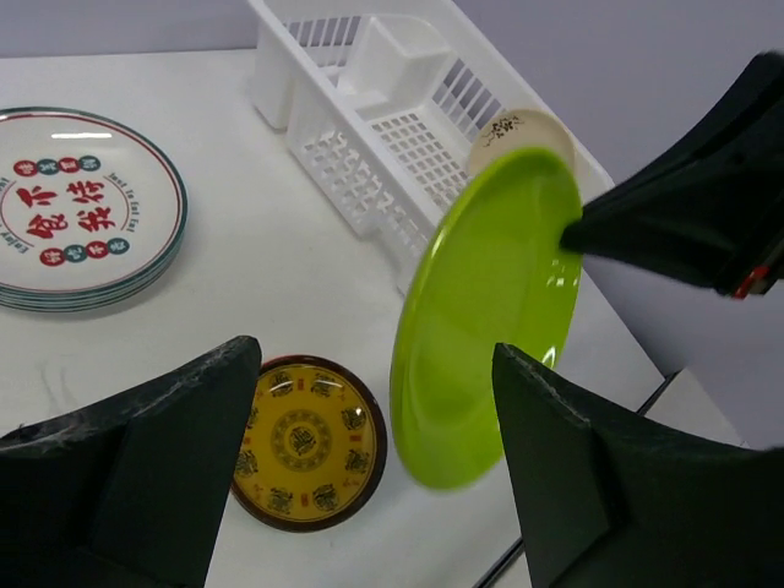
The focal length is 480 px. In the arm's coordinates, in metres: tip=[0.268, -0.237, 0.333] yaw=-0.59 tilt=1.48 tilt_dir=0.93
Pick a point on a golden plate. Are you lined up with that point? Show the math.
Golden plate: pixel (311, 459)
Spot straight below the gripper: (218, 511)
Error right in the image ≈ 0.069 m
Error up in the image ≈ 0.045 m
Image right, in the arm's axes = (cos(yaw), sin(yaw)) = (cos(-0.59), sin(-0.59)) = (0.831, -0.556)
Image up, in the arm's axes = (-sin(yaw), cos(yaw)) = (0.556, 0.831)
Move = error right × image right + error up × image up = 0.069 × (0.831, -0.556) + 0.045 × (0.556, 0.831) = (0.082, -0.001) m
New position = tip + move = (0.268, -0.237) + (0.082, -0.001) = (0.350, -0.238) m
Distance to move = √(0.082² + (-0.001)²) = 0.082 m
Lined up (within 0.02 m)? 0.082 ≥ 0.02, so no
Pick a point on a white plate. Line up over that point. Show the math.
White plate: pixel (93, 202)
Spot straight below the gripper: (218, 511)
Error right in the image ≈ -0.164 m
Error up in the image ≈ 0.241 m
Image right, in the arm's axes = (cos(yaw), sin(yaw)) = (cos(-0.59), sin(-0.59)) = (0.831, -0.556)
Image up, in the arm's axes = (-sin(yaw), cos(yaw)) = (0.556, 0.831)
Move = error right × image right + error up × image up = -0.164 × (0.831, -0.556) + 0.241 × (0.556, 0.831) = (-0.002, 0.291) m
New position = tip + move = (0.268, -0.237) + (-0.002, 0.291) = (0.266, 0.054) m
Distance to move = √((-0.002)² + 0.291²) = 0.291 m
Lined up to begin with (within 0.02 m)? 0.291 ≥ 0.02, so no
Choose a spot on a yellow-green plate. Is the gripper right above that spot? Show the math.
Yellow-green plate: pixel (494, 281)
Spot straight below the gripper: (218, 511)
Error right in the image ≈ 0.070 m
Error up in the image ≈ 0.063 m
Image right, in the arm's axes = (cos(yaw), sin(yaw)) = (cos(-0.59), sin(-0.59)) = (0.831, -0.556)
Image up, in the arm's axes = (-sin(yaw), cos(yaw)) = (0.556, 0.831)
Move = error right × image right + error up × image up = 0.070 × (0.831, -0.556) + 0.063 × (0.556, 0.831) = (0.093, 0.013) m
New position = tip + move = (0.268, -0.237) + (0.093, 0.013) = (0.361, -0.224) m
Distance to move = √(0.093² + 0.013²) = 0.094 m
Lined up (within 0.02 m)? 0.094 ≥ 0.02, so no
